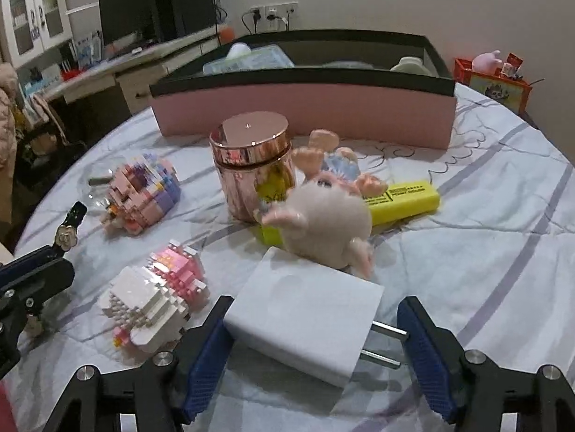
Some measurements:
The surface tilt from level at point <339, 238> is 68 deg.
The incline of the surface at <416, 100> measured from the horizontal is 88 deg.
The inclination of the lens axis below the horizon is 43 deg.
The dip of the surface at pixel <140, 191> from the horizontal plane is 19 deg.
